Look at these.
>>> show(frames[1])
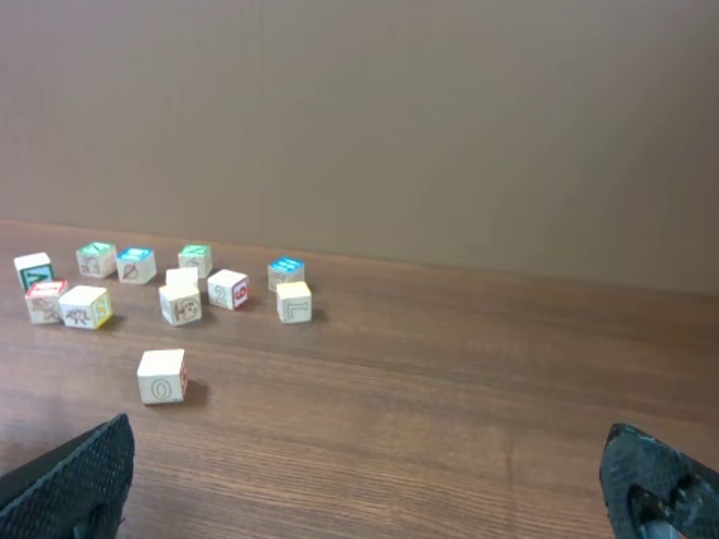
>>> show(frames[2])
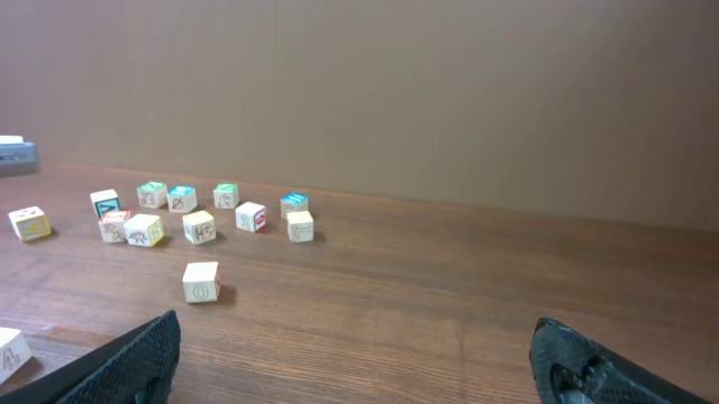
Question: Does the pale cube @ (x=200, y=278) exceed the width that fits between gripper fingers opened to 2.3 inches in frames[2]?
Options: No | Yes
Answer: No

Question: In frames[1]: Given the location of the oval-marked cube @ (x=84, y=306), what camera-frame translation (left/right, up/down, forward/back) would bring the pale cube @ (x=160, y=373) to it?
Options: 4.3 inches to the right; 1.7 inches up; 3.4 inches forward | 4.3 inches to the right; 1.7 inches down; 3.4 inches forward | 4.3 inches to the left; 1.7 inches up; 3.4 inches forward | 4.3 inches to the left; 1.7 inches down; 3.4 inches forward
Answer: 4.3 inches to the left; 1.7 inches up; 3.4 inches forward

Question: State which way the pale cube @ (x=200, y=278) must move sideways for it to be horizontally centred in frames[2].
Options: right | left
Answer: right

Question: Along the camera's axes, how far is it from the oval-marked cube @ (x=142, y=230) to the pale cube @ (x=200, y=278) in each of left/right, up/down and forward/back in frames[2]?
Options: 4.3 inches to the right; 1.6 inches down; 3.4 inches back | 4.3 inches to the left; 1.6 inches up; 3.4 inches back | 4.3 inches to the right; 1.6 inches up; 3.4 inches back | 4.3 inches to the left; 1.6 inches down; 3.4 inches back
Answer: 4.3 inches to the right; 1.6 inches down; 3.4 inches back

